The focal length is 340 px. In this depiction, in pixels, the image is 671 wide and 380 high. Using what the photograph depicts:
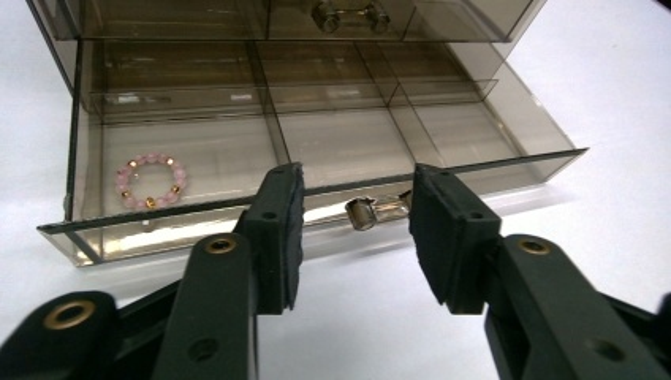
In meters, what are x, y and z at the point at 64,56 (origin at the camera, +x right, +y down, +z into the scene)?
(-0.103, -0.051, 0.129)

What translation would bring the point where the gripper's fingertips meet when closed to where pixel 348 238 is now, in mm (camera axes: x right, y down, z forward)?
(-4, 14, 34)

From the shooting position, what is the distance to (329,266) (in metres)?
0.137

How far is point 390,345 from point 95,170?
0.134 m

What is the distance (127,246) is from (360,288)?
87 millimetres

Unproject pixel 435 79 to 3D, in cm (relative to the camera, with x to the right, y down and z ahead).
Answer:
(6.8, -7.3, 22.7)

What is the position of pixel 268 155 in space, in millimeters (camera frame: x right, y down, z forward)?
(-31, -16, 162)

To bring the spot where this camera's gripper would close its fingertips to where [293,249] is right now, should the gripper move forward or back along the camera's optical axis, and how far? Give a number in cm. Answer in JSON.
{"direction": "back", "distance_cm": 2.7}

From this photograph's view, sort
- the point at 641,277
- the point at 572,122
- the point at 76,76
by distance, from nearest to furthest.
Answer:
the point at 76,76
the point at 641,277
the point at 572,122

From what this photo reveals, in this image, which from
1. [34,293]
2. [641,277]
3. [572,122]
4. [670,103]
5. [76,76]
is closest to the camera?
[34,293]

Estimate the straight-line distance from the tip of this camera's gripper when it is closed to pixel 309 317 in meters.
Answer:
0.046

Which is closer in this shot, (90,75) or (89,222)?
(89,222)

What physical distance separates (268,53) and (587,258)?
0.204 metres

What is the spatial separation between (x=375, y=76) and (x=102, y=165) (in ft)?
0.507

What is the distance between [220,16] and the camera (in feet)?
0.449

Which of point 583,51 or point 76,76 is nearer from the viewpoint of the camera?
point 76,76

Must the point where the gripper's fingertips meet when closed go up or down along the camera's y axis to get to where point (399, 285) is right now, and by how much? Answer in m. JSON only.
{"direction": "down", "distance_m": 0.032}

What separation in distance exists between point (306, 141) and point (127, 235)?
0.293 ft

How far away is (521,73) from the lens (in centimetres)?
25.9

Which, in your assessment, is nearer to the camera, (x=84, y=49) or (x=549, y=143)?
(x=84, y=49)

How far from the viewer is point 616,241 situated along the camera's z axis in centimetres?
17.9

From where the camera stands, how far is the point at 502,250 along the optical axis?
72mm

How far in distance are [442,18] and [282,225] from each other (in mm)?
151

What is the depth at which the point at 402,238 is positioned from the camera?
15.2cm

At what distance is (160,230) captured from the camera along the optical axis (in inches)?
5.09

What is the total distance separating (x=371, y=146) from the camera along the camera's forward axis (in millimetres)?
180

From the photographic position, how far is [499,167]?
0.152 metres
